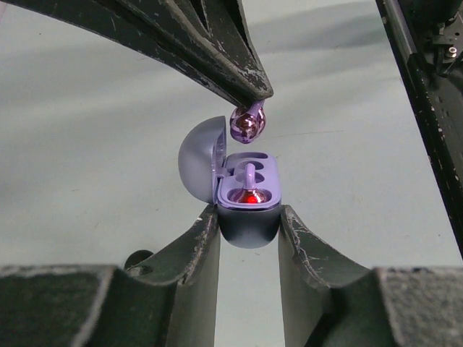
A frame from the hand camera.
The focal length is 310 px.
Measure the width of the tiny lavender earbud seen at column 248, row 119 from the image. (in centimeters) ~1.6 centimeters
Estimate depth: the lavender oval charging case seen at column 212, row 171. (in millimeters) ~127 millimeters
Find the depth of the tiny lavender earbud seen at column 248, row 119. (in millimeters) ~139 millimeters
